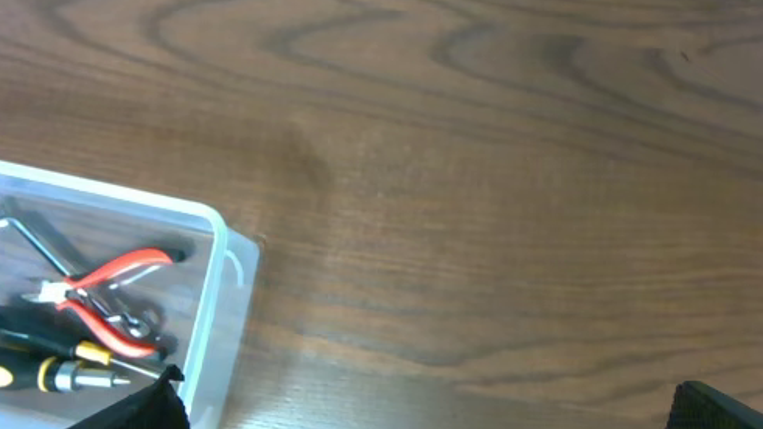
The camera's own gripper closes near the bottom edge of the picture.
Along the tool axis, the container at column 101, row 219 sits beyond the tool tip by 29cm.
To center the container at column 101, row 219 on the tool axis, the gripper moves 26cm to the left and 8cm down.
